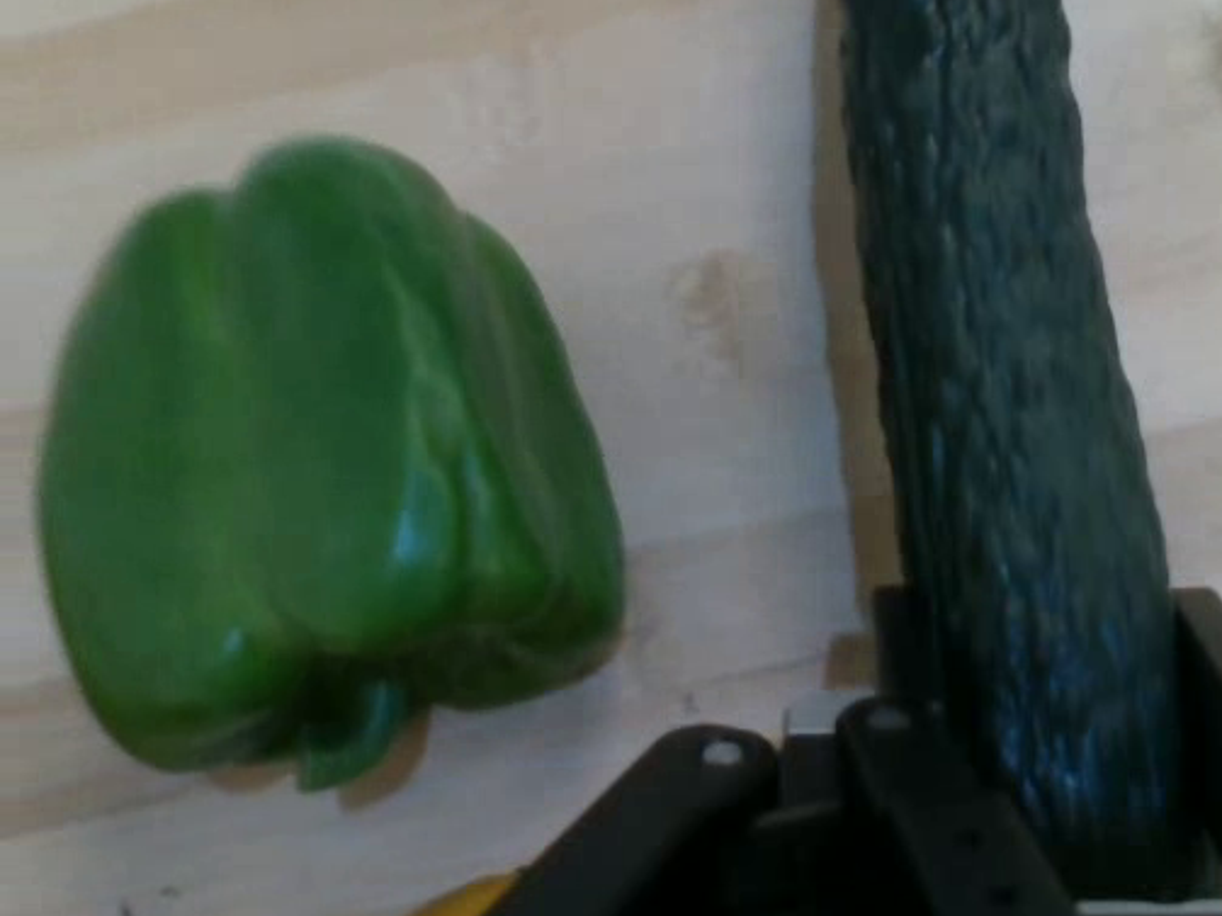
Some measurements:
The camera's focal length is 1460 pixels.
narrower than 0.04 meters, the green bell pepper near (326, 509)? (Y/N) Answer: N
